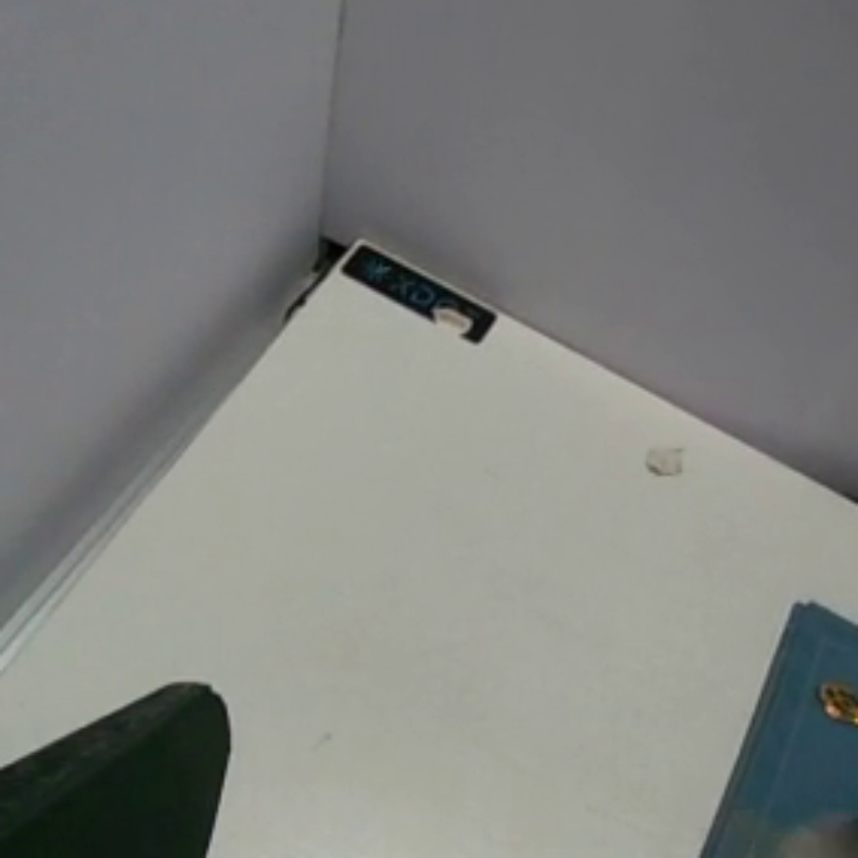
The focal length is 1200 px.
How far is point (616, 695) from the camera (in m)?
0.73
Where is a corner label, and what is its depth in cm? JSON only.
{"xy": [419, 298], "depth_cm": 84.2}
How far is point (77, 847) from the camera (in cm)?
11.0
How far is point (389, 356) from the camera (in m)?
0.81
